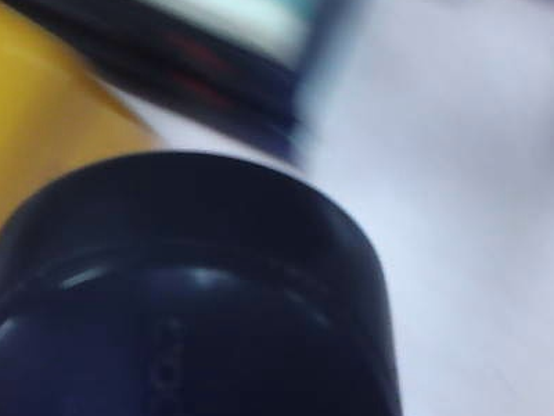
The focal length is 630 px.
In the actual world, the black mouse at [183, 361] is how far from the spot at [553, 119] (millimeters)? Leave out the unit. 293
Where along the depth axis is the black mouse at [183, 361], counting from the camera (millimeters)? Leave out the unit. 72
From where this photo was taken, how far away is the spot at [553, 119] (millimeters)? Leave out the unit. 318
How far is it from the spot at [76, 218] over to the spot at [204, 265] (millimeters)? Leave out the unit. 19
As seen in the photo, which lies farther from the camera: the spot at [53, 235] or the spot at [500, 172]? spot at [500, 172]
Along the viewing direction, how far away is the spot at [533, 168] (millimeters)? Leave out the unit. 316
